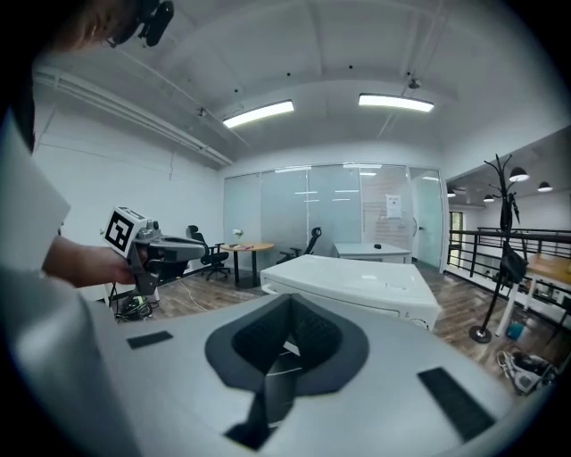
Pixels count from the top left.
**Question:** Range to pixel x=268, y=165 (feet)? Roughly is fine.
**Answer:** Approx. 10 feet

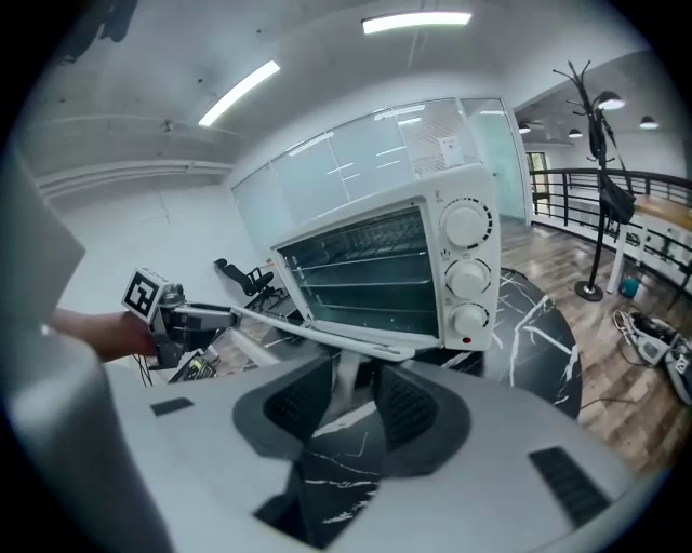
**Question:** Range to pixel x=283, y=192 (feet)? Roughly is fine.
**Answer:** Approx. 8 feet

